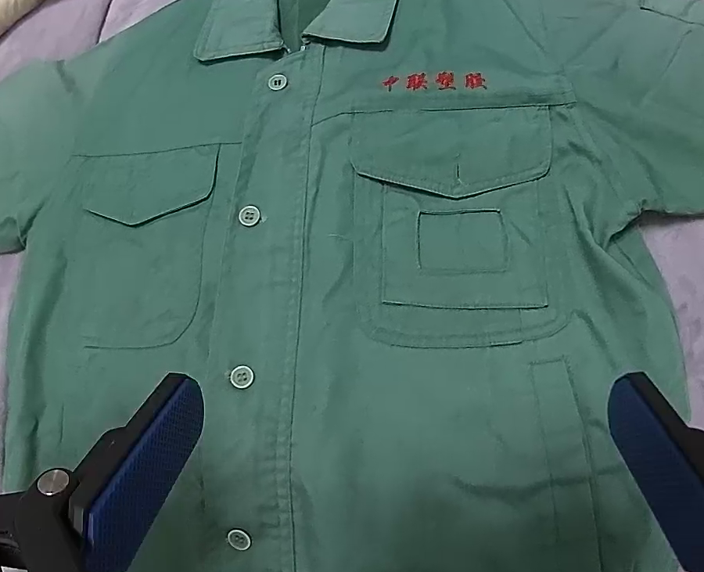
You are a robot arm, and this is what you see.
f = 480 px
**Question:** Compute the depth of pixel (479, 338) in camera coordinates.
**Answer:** 10.7 inches

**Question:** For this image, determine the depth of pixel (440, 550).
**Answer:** 9.6 inches

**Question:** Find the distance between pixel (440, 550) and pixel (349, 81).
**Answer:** 12.6 inches

